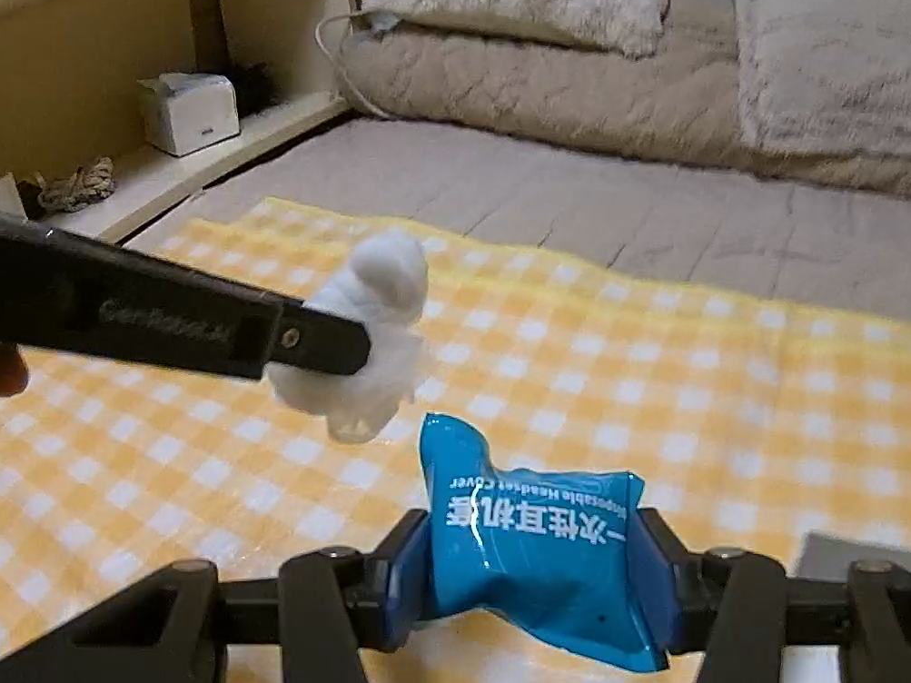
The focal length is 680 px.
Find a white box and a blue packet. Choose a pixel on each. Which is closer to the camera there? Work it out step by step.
White box: at (192, 113), depth: about 68.4 cm
Blue packet: at (529, 548), depth: about 12.1 cm
Compare the depths: 12.1 < 68.4
Answer: blue packet
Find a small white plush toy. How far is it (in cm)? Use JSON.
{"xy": [378, 289], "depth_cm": 20.4}
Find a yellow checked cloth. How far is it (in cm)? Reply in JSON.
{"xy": [767, 424], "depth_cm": 37.6}
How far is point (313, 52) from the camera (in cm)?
85.0
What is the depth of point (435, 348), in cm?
44.5
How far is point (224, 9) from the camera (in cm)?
86.0
